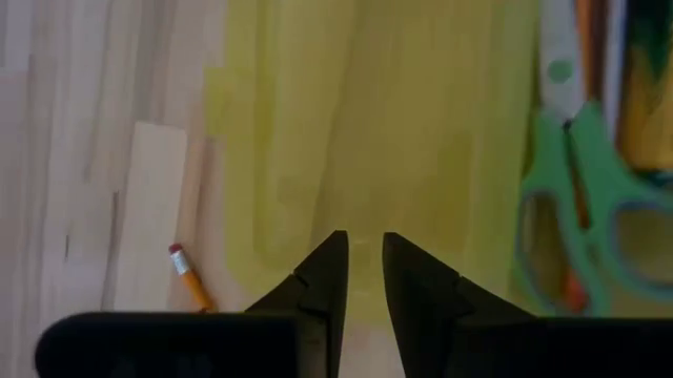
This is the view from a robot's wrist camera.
camera distance the spot at (131, 207) minus the spot at (381, 219)	4 cm
the orange pencil @ (188, 275) camera range	22 cm
the spot at (652, 62) range from camera	14 cm
line length the orange pencil @ (188, 275) to the spot at (157, 142)	9 cm
lens-to-spot at (344, 105) distance	19 cm
depth to the spot at (167, 120)	22 cm
measured depth of the spot at (157, 142)	22 cm
